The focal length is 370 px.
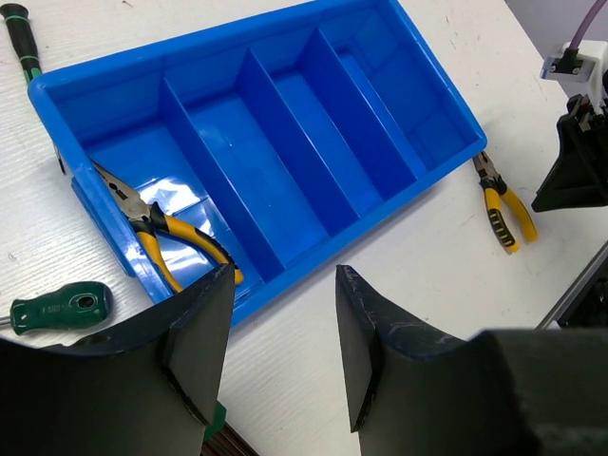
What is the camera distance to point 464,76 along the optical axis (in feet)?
1.721

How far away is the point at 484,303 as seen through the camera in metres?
0.429

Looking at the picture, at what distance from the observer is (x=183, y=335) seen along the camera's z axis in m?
0.087

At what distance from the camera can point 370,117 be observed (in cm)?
36.6

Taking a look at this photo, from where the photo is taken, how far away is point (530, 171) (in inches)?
20.61

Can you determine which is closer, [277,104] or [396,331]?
[396,331]

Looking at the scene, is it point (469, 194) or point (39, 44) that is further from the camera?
point (469, 194)

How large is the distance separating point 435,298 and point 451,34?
1.288ft

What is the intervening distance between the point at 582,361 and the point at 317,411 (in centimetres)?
32.7

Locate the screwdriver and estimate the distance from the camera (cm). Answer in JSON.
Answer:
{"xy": [57, 309], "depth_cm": 24.8}

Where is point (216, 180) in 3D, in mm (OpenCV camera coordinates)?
(-66, -42, 306)

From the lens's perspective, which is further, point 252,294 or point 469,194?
point 469,194

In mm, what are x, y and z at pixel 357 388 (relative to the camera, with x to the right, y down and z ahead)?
(15, 39, 93)

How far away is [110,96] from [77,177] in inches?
3.30

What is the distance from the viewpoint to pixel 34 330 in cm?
25.2

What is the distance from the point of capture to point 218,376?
123 mm

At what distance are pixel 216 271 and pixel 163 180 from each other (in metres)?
0.218

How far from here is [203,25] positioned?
1.258ft
